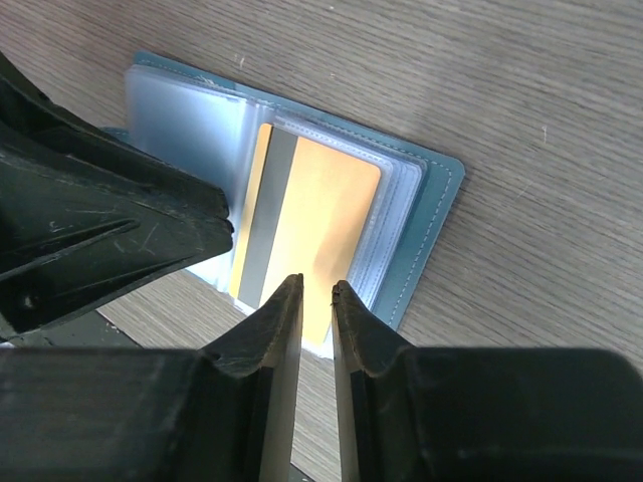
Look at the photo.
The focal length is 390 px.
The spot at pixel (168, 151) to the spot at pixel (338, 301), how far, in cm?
12.1 cm
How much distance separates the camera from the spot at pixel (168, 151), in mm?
188 mm
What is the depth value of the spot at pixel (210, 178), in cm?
18.2 cm
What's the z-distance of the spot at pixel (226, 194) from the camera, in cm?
18.0 cm
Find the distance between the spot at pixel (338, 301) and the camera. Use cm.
11.9 cm
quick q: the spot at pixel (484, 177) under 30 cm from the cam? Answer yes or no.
yes
